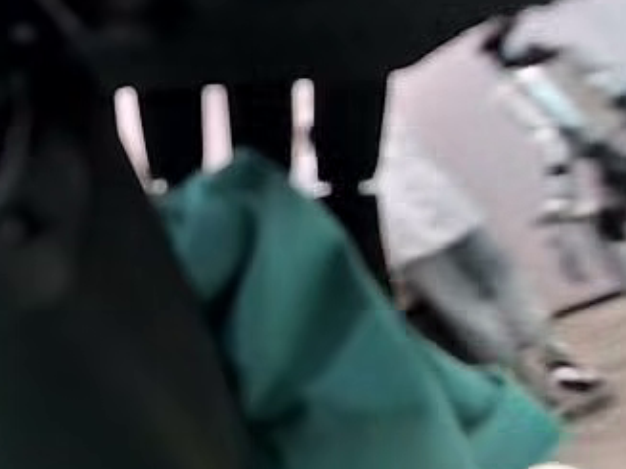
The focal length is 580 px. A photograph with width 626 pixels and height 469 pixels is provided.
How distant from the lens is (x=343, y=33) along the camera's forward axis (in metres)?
0.07

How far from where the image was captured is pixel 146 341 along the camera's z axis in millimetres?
70

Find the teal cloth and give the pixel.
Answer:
(366, 462)

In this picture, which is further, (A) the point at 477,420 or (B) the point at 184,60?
(A) the point at 477,420

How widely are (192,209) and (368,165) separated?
48 mm

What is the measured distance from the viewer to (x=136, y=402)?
0.235 ft

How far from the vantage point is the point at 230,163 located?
0.313 feet

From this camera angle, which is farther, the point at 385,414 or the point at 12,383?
the point at 385,414

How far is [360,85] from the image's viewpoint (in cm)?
10.6

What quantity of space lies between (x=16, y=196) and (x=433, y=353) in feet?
0.23

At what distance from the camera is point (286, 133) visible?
0.12 meters

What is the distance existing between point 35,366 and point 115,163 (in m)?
0.02

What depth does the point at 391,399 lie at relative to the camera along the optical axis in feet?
0.31

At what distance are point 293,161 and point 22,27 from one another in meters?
0.07

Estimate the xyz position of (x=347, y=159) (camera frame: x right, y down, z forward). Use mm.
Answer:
(7, -16, 125)

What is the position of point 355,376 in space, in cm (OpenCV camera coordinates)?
(0.6, 2.1, 9.5)

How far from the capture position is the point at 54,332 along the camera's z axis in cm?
6.2
